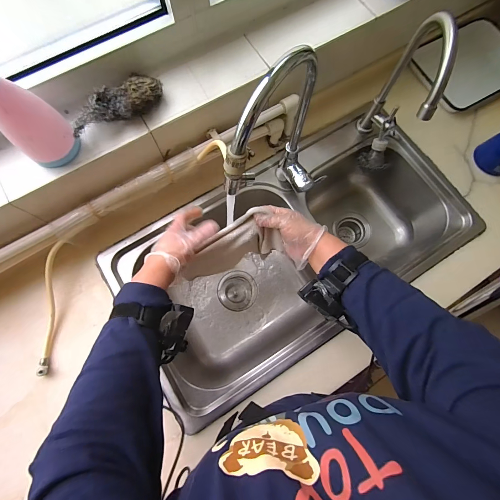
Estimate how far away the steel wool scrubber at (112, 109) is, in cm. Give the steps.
Opposite edges: (74, 121), (163, 93)
True span ≈ 15.4 cm
Apparent span = √((163 - 74)² + (121 - 93)²) = 93 px
Focal length ≈ 280 px
Distance from the camera = focal length · true span / apparent span = 280 · 15.4 / 93 = 46.4 cm
